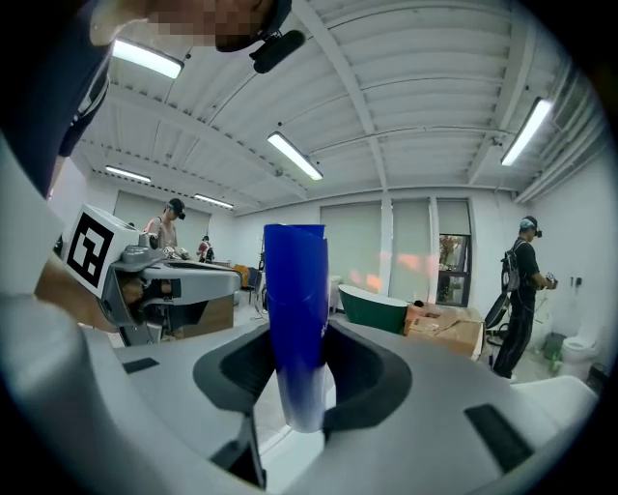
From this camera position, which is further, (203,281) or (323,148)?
(323,148)

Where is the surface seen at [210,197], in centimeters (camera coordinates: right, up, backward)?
(-261.7, 142.4, -347.3)

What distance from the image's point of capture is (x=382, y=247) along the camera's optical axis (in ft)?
8.92

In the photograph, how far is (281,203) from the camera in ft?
13.51

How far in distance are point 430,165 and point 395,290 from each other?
7.780 ft

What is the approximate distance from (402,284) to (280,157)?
327.6 cm

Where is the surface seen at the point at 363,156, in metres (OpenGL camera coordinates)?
(0.933, 1.526, -2.059)

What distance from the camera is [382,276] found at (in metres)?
2.64

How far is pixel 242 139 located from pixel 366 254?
311.5 centimetres

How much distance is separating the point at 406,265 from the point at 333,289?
59.74 inches

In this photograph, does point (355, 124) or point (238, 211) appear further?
point (238, 211)

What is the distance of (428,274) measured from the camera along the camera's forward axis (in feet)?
7.38

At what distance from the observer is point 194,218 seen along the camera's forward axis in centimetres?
415.4

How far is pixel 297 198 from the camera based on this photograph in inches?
149.89

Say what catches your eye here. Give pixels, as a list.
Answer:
- blue bottle (295, 308)

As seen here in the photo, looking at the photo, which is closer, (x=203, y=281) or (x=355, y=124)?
(x=203, y=281)

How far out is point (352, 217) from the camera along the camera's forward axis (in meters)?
3.23

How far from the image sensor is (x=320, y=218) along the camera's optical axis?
366.5cm
